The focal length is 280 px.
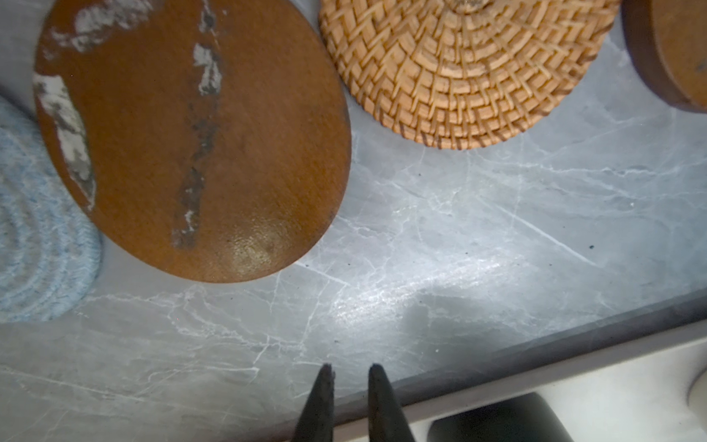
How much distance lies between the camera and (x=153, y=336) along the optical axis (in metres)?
0.145

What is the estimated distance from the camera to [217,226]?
0.115 m

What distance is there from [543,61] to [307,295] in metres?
0.135

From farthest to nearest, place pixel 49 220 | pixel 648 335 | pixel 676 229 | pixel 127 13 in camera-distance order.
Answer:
pixel 648 335 → pixel 676 229 → pixel 49 220 → pixel 127 13

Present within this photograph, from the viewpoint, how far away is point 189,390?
0.521 ft

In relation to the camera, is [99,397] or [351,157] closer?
[351,157]

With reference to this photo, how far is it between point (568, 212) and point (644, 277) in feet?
0.204

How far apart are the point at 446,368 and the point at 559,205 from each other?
101mm

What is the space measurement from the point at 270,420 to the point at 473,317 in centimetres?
13.1

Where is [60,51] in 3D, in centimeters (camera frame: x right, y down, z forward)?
(-9.5, -5.1, 9.1)

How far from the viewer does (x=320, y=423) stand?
6.9 cm

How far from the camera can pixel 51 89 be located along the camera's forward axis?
95 mm

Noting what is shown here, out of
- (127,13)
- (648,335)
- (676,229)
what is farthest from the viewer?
(648,335)

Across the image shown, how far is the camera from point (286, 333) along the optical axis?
0.149 meters

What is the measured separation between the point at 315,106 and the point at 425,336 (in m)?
0.122

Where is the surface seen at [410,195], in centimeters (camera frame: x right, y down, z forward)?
(2.5, -1.1, 12.7)

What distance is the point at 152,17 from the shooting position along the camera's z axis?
0.090 meters

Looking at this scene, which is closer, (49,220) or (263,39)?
(263,39)

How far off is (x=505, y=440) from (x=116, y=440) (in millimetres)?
220

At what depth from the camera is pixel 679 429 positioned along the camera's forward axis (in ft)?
0.616

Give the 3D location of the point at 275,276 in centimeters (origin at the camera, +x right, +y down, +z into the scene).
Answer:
(-3.8, 2.5, 13.7)

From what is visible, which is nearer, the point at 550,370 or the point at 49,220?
the point at 49,220

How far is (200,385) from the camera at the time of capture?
0.519 feet
